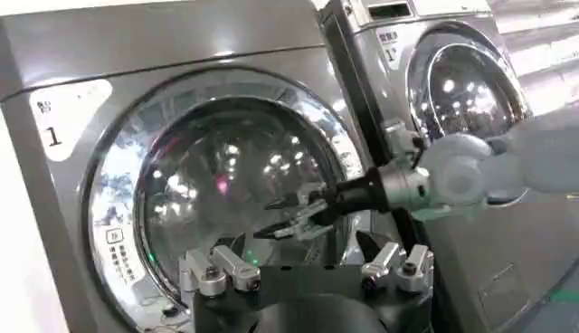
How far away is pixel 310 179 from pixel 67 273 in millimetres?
472

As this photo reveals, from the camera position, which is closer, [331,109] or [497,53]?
[331,109]

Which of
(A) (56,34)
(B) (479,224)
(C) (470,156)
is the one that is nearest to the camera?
(C) (470,156)

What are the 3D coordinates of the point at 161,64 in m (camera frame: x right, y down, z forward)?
(-0.250, -0.205, 0.576)

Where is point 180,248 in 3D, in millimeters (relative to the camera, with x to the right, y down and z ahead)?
(-200, 142, 543)

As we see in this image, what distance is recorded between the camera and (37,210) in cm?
48.6

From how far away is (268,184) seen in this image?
63.4 centimetres

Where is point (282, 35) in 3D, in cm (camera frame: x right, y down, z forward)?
(-1.8, -32.2, 71.4)

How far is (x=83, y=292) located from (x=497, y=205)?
3.309ft

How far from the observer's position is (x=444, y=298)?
2.485 feet

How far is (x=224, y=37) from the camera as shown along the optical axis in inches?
25.44

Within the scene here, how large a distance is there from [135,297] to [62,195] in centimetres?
20.4

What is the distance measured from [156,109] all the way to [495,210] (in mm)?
921

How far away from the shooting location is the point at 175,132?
1.788 feet

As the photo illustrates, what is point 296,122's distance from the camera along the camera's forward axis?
0.652m

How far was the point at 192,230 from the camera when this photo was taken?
0.558 meters

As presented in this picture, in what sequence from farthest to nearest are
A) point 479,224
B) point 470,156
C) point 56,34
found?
point 479,224
point 56,34
point 470,156

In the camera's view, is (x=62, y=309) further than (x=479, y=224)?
No

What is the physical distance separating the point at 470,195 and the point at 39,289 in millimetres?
687

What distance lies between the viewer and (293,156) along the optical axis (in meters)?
0.662

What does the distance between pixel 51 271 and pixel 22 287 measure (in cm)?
6.6

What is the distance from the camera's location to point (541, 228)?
919 millimetres

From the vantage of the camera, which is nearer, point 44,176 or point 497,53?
point 44,176
